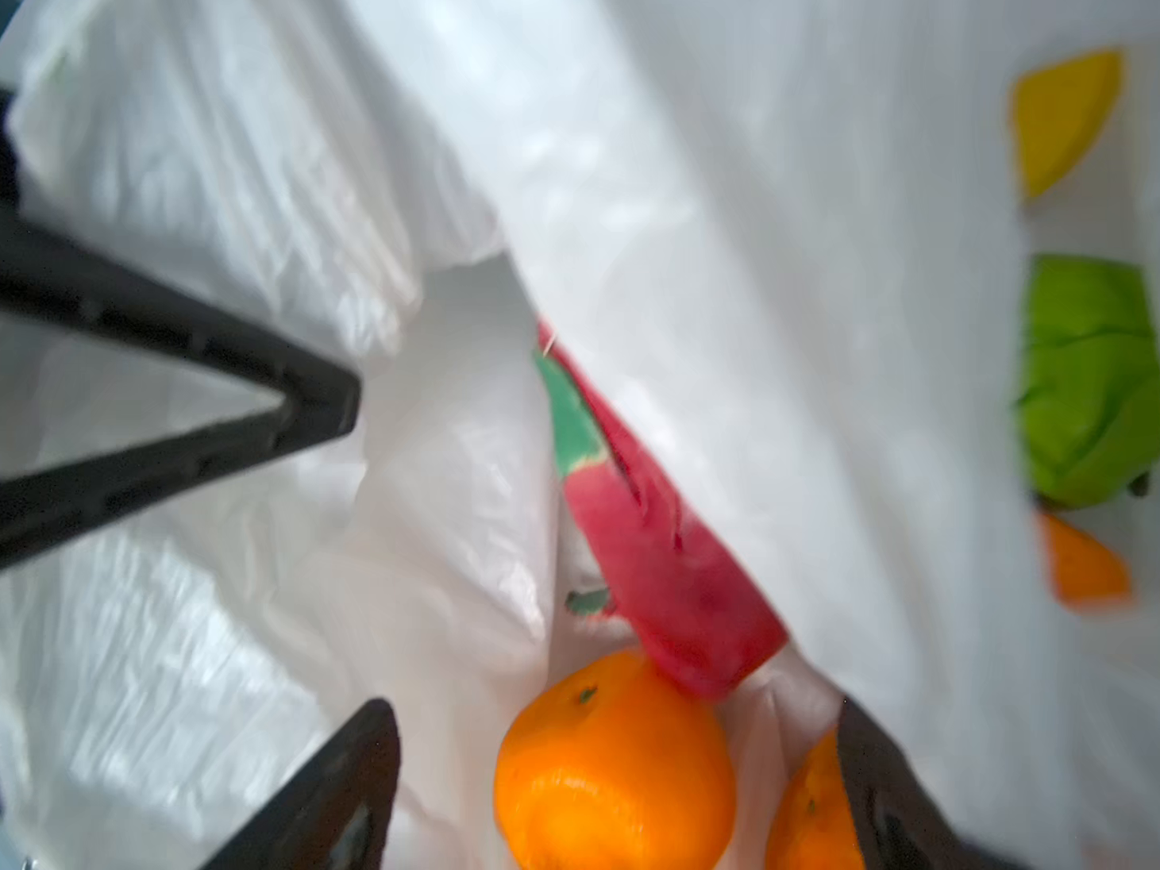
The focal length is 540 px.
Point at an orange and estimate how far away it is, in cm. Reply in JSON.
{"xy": [611, 760], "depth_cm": 14.7}
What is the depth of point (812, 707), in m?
0.184
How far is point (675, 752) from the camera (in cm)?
15.0
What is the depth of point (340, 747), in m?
0.080
